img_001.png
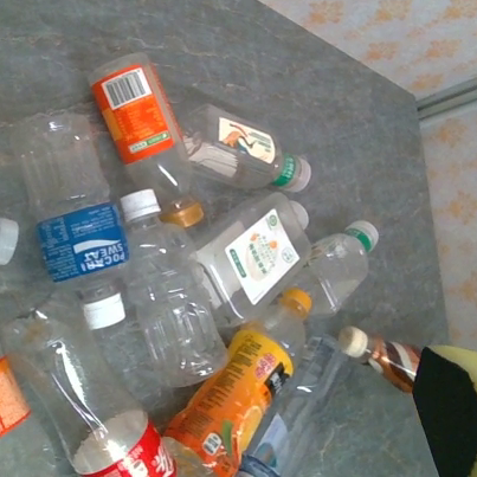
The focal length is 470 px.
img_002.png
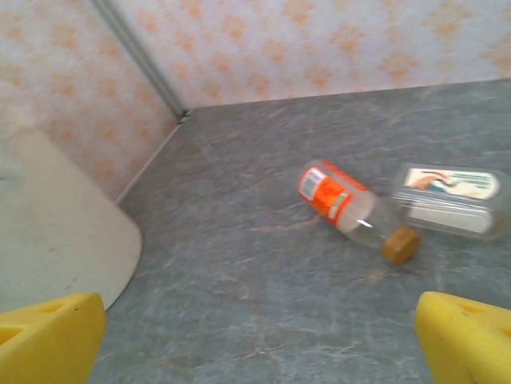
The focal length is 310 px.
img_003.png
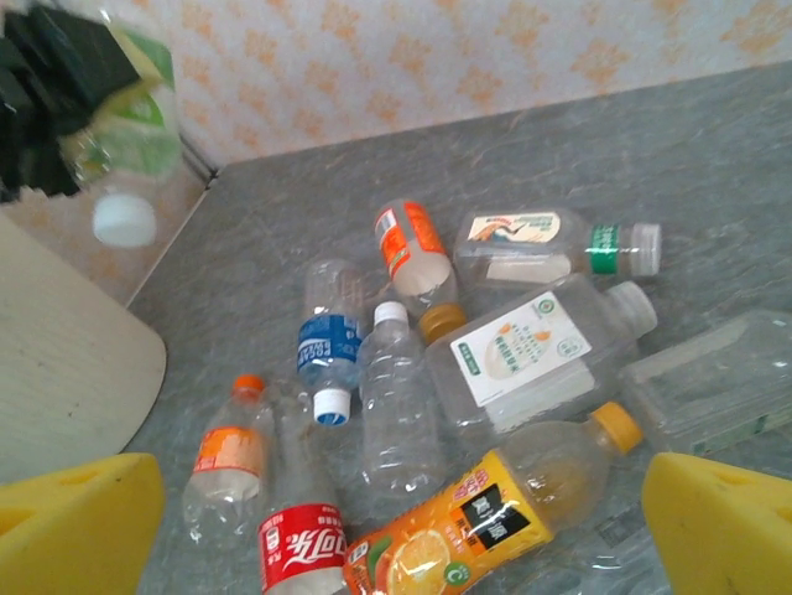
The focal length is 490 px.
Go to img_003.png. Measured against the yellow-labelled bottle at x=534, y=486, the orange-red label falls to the left in the image.
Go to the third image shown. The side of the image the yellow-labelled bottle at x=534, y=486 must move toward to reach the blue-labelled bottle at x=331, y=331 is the left.
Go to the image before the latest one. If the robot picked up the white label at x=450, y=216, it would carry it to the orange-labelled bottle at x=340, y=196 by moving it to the left in the frame.
